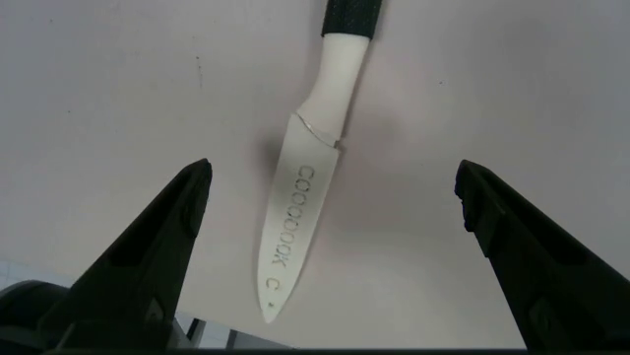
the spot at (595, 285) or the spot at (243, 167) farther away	the spot at (243, 167)
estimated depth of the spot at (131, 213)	18.4 cm
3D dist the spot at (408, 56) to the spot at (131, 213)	17.3 cm
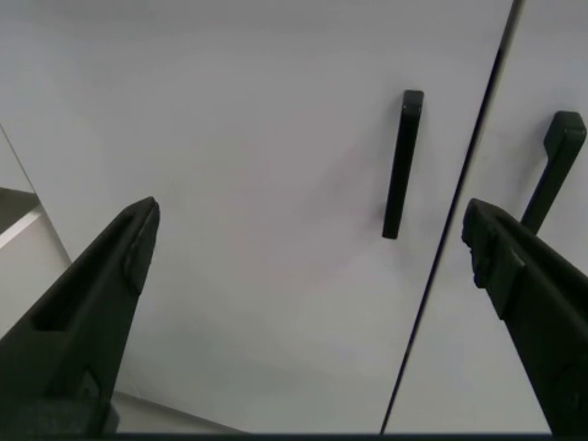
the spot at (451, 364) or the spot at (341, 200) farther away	the spot at (451, 364)
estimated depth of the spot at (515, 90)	22.3 cm
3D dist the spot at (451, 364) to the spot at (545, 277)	33.9 cm
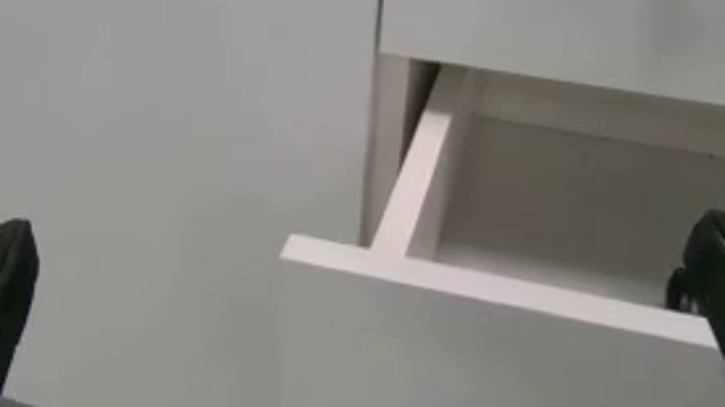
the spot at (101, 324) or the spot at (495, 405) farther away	the spot at (101, 324)
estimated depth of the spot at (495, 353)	36.2 cm
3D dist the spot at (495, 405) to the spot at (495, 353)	3.2 cm
